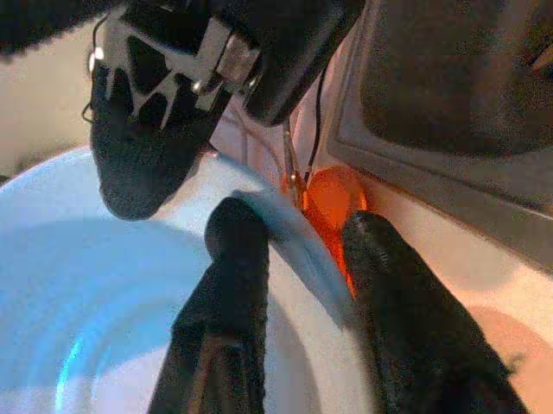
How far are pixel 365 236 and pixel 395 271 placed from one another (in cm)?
1.6

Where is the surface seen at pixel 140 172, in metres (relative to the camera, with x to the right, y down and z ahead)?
(-0.041, -0.012, 0.105)

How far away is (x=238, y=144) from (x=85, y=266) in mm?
375

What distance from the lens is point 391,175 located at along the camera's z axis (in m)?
0.284

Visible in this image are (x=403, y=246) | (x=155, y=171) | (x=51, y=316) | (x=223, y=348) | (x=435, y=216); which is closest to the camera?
(x=223, y=348)

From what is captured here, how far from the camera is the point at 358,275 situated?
8.4 cm

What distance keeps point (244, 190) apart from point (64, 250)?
0.080m

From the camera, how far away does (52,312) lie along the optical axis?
14.1cm

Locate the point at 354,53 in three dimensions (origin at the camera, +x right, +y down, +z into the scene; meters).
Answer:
(0.094, -0.190, 0.417)

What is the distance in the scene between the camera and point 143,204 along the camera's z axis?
0.112 meters

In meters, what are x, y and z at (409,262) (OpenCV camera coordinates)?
(0.028, 0.011, 0.073)

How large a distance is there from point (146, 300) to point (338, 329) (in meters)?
0.089

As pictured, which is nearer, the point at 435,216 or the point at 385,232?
the point at 385,232

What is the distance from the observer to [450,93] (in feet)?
1.277

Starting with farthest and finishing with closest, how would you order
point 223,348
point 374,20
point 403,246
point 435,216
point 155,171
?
point 374,20 → point 435,216 → point 155,171 → point 403,246 → point 223,348

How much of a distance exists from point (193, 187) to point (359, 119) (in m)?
0.306

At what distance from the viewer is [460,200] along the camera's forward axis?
0.658ft

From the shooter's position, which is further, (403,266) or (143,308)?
(143,308)

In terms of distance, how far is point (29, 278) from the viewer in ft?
0.446

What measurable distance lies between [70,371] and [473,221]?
8.01 inches

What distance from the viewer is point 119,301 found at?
5.66 inches

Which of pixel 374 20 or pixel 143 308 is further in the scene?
pixel 374 20

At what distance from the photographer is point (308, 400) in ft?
0.349
